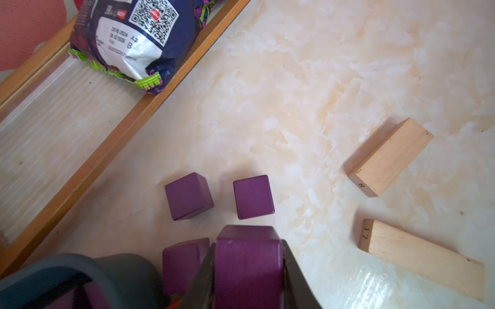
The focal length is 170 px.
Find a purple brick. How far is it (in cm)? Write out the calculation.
Location: (189, 198)
Edge pixels: (182, 177), (194, 215)
Size in pixels = √((194 - 182)² + (215 - 177)²) = 40 px
Real size ≈ 3.1 cm
Distance = focal length · real size / size in pixels = 170 · 3.1 / 40 = 13.2 cm
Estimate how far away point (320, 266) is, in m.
0.145
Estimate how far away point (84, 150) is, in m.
0.197
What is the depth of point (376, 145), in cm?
17.0
